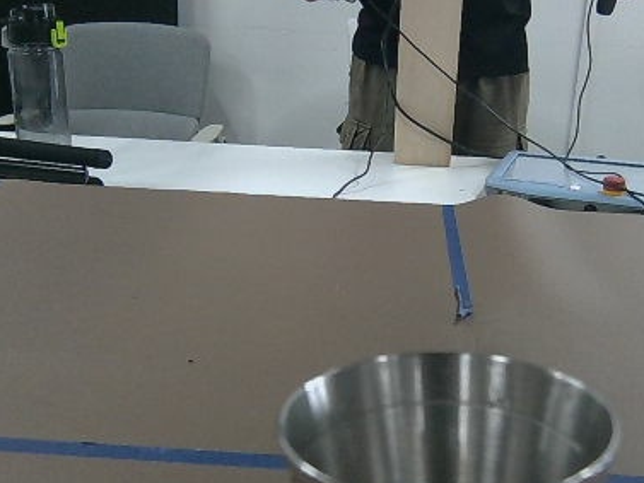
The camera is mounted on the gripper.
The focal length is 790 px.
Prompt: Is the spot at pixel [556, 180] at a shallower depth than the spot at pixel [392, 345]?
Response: No.

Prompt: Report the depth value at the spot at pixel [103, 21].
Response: 241.8 cm.

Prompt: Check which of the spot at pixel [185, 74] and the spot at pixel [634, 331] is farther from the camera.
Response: The spot at pixel [185, 74].

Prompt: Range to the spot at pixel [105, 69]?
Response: 234.0 cm.

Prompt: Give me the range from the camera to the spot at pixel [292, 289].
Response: 50.7 cm.

